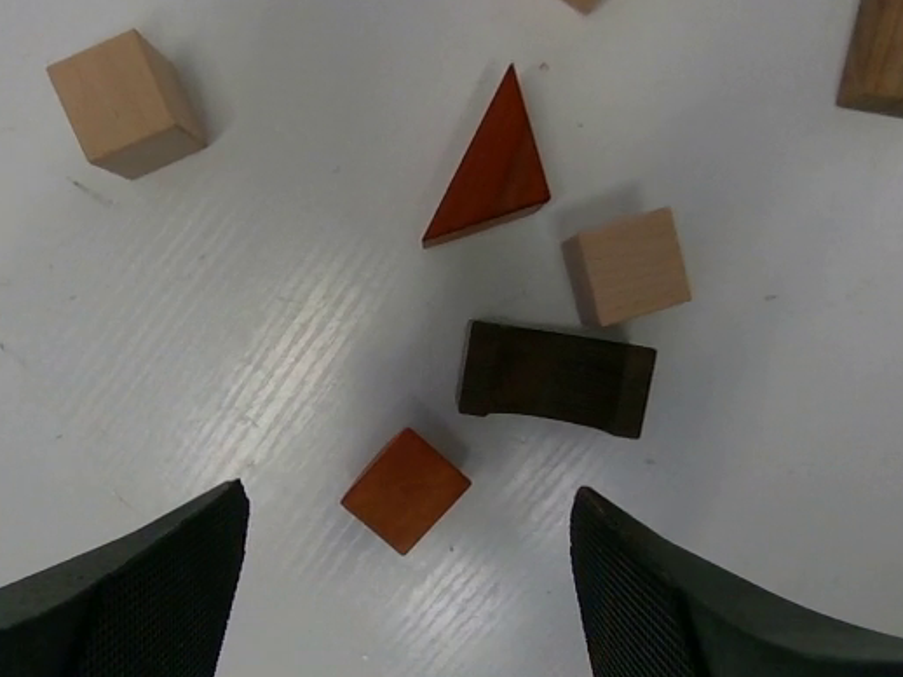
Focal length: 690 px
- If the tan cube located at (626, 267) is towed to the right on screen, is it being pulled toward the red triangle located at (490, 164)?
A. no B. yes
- A
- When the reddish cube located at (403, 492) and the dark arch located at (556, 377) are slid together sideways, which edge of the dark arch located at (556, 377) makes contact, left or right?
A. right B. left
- B
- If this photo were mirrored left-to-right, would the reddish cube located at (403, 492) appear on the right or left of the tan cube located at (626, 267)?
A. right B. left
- A
